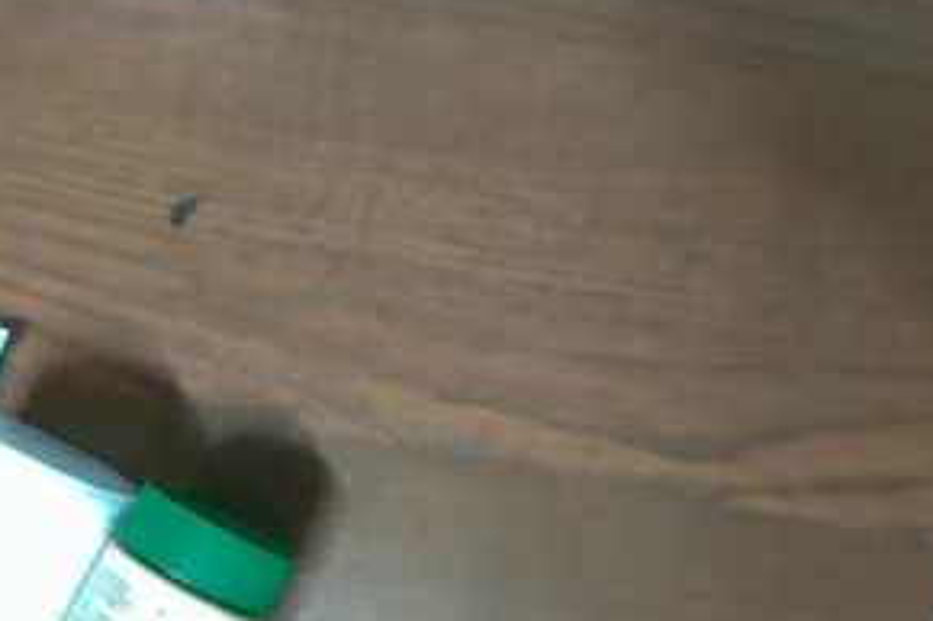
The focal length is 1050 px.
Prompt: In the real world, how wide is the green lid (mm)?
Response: 27mm.

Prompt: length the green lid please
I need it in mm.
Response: 65mm.

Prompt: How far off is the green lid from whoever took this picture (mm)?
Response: 376mm.

